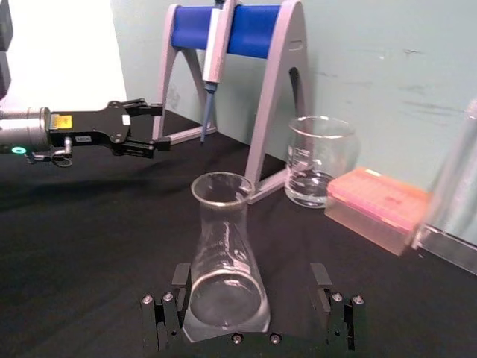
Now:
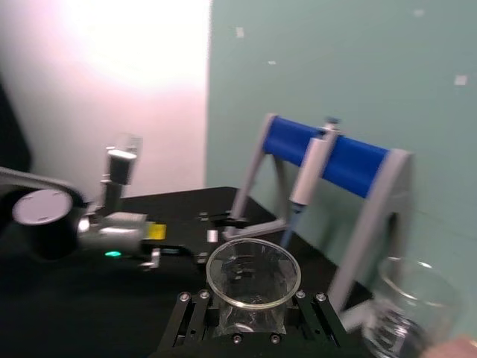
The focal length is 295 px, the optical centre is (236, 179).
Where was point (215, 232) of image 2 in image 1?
[129, 117]
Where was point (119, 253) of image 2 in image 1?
[27, 150]
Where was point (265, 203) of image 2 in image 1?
[191, 116]
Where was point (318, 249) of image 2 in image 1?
[244, 142]
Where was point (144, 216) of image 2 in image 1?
[46, 108]
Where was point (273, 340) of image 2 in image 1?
on the gripper
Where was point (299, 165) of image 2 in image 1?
[207, 48]
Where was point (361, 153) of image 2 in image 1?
[258, 15]
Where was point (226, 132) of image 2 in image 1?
[140, 52]
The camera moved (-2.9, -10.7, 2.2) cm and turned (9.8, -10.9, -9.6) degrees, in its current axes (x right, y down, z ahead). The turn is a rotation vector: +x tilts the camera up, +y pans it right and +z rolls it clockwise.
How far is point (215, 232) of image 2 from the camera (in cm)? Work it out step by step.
In image 1: (129, 117)
Lens distortion: small
Corrected for the turn = (129, 117) rotated by (-9.8, 10.9, 9.6) degrees = (197, 159)
Parallax in y = 159 - 232 = -73 px
Pixels from centre = 159 - 179 = -20 px
Depth = (focal length * move down - pixels from centre * move ahead) / parallax = (295 * (-10.7) - (-20) * 2.2) / (-73) = (-3156.5 - (-44)) / (-73) = -3112.5 / (-73) = 42.6 cm
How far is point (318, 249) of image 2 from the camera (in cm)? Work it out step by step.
In image 1: (244, 142)
Lens distortion: small
Corrected for the turn = (244, 142) rotated by (-9.8, 10.9, 9.6) degrees = (303, 199)
Parallax in y = 199 - 249 = -50 px
Pixels from centre = 199 - 179 = 20 px
Depth = (focal length * move down - pixels from centre * move ahead) / parallax = (295 * (-10.7) - 20 * 2.2) / (-50) = (-3156.5 - 44) / (-50) = -3200.5 / (-50) = 64.0 cm
